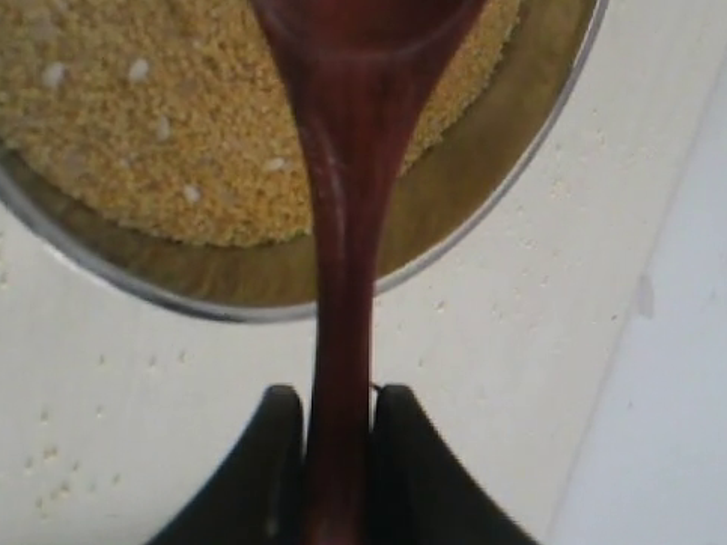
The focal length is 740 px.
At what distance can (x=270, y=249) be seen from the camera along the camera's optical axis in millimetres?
149

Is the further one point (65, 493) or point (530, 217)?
point (530, 217)

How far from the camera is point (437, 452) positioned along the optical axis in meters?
0.096

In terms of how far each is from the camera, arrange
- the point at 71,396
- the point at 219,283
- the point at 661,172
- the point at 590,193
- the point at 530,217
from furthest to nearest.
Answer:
the point at 661,172 → the point at 590,193 → the point at 530,217 → the point at 71,396 → the point at 219,283

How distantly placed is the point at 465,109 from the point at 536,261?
0.507 ft

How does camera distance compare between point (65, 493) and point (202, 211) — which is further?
point (65, 493)

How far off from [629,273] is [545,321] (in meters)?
0.066

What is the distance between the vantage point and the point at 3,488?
0.186m

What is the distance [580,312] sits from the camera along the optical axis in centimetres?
35.7

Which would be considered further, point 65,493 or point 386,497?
point 65,493

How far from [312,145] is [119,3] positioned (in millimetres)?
44

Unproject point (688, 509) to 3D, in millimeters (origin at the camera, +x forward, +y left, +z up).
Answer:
(381, -161, -117)

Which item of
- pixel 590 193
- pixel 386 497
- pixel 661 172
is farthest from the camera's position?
pixel 661 172

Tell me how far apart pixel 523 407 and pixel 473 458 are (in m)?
0.036

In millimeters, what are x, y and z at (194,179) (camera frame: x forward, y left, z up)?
(133, 31, 17)

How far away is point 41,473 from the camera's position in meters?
0.192

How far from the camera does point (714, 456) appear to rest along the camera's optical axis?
370mm

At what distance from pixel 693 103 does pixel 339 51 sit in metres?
0.304

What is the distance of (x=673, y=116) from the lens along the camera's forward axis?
13.41 inches

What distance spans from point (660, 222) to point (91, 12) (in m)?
0.325

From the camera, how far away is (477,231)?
0.277 m

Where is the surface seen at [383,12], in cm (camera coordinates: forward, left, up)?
(9.2, -0.2, 3.2)

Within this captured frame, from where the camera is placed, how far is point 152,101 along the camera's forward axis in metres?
0.122
